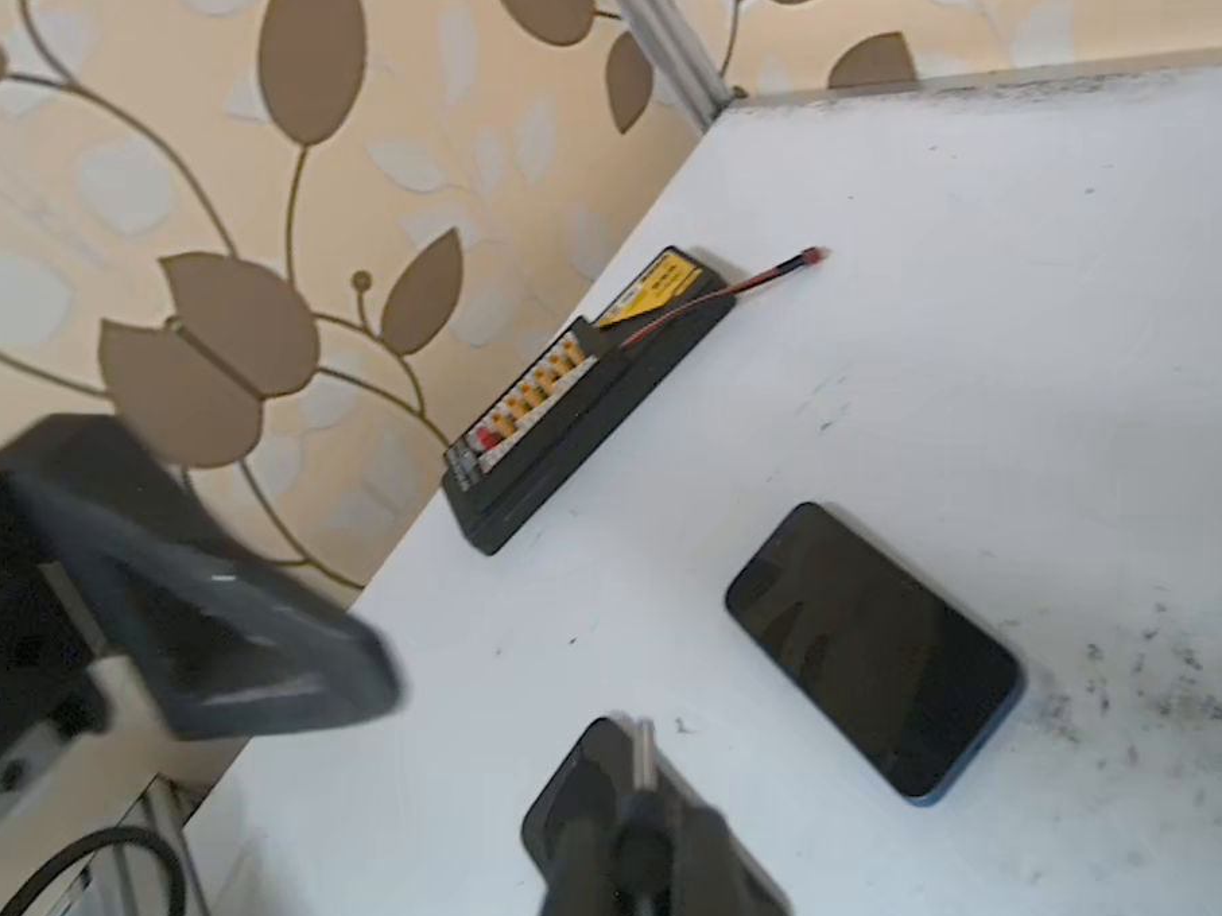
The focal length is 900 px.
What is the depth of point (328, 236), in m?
0.731
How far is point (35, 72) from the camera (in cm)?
59.7
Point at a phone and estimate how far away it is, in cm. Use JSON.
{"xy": [900, 668], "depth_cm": 39.7}
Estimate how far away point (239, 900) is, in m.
0.568
